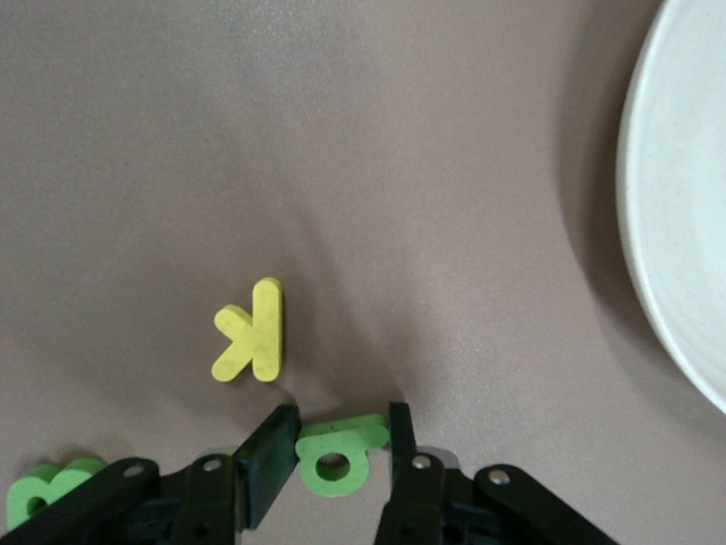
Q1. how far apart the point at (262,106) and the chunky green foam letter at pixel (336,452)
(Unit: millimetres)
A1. 120 mm.

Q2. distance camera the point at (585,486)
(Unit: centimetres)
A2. 16.6 cm.

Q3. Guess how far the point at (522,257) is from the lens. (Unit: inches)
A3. 6.0 in.

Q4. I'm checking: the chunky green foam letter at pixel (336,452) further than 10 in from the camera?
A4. No.

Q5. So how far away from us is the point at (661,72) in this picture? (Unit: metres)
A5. 0.130 m.

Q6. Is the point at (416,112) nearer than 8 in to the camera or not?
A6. Yes.

